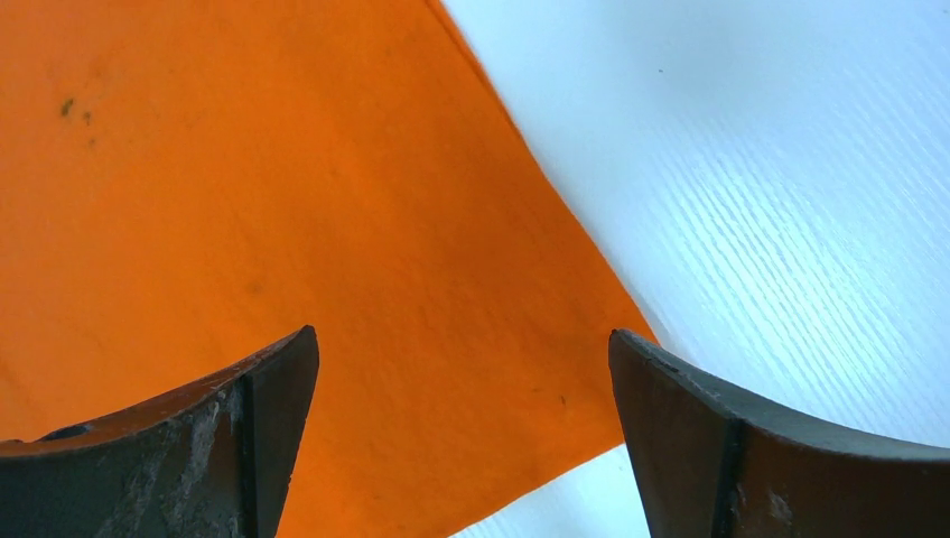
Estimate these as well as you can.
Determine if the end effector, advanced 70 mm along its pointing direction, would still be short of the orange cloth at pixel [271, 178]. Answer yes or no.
Yes.
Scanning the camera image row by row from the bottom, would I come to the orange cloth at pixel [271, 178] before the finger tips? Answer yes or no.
No.
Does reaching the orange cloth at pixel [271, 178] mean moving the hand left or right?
Left.
